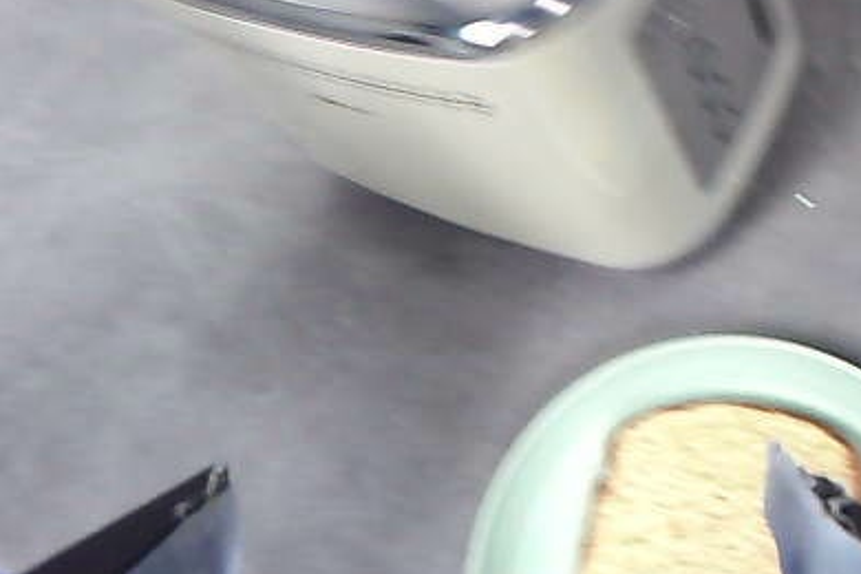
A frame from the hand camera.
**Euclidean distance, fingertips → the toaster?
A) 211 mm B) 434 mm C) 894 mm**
A) 211 mm

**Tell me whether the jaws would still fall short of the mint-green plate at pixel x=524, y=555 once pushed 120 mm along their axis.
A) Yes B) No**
A) Yes

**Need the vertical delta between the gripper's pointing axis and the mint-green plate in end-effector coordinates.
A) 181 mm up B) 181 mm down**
B) 181 mm down

